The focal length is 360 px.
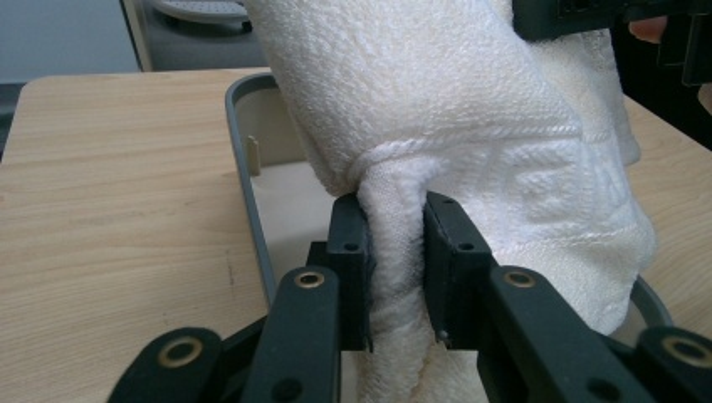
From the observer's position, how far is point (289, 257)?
0.268m

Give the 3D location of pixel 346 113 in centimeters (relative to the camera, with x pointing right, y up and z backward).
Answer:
(-0.2, 2.2, -9.2)

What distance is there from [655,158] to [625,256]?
1.469ft

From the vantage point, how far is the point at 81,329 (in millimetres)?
213

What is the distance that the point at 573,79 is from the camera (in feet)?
0.523

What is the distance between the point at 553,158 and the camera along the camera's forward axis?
121 millimetres

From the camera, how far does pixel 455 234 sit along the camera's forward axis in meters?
0.080

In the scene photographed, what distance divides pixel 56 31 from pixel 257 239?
1.326m

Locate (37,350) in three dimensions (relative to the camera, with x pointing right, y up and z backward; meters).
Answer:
(-0.177, -0.084, -0.202)

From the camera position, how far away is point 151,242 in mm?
260

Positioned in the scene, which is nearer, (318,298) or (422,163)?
(318,298)

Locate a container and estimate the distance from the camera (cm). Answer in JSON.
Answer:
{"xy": [244, 168], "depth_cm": 20.3}

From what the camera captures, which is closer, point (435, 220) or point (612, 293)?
point (435, 220)

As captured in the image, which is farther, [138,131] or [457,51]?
[138,131]

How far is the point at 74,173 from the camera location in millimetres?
290

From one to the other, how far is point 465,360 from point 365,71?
78 millimetres

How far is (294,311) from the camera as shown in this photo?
0.202 feet

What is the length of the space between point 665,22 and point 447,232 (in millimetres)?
169

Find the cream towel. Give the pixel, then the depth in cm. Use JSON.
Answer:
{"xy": [471, 126], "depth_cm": 10.5}
